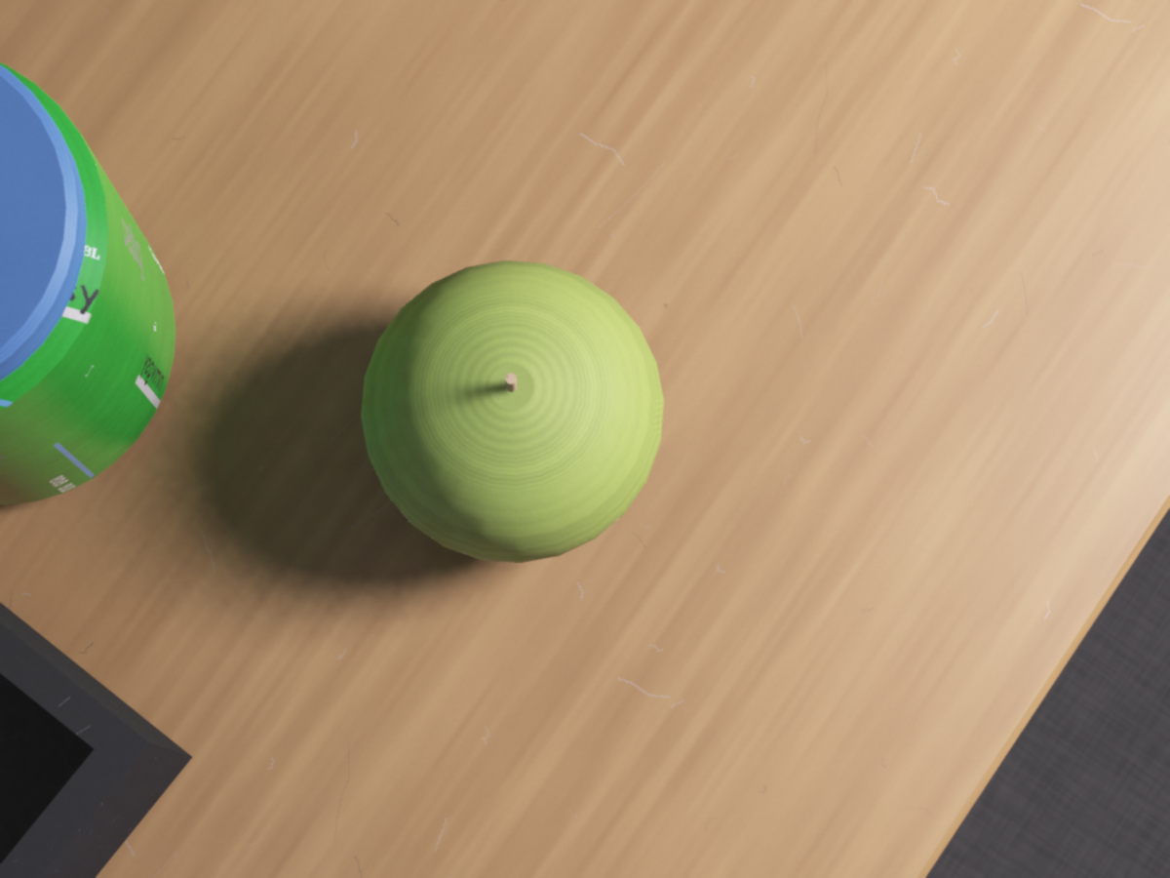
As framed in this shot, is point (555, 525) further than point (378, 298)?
No

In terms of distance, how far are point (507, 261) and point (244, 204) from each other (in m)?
0.086

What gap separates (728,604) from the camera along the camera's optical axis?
66.7cm

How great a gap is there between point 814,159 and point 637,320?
6.2cm

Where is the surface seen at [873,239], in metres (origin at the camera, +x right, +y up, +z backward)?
(0.073, 0.051, -0.682)

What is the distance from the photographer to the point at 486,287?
24.41 inches

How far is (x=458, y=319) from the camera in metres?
0.615

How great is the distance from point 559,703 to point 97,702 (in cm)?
12.6

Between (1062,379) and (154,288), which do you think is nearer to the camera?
(154,288)

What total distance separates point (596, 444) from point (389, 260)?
9.7 centimetres

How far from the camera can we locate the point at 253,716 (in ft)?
2.167

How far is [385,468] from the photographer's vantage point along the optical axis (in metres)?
0.624

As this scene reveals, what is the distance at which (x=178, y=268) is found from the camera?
678 millimetres

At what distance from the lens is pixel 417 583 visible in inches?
26.24

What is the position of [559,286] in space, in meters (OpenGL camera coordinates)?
(-0.006, 0.035, -0.623)

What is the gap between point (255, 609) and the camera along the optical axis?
665 mm

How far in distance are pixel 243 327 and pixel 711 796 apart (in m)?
0.165

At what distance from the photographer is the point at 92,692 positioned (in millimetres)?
601

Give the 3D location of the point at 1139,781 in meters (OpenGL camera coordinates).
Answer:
(0.296, -0.183, -1.436)

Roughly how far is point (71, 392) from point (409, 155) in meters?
0.135
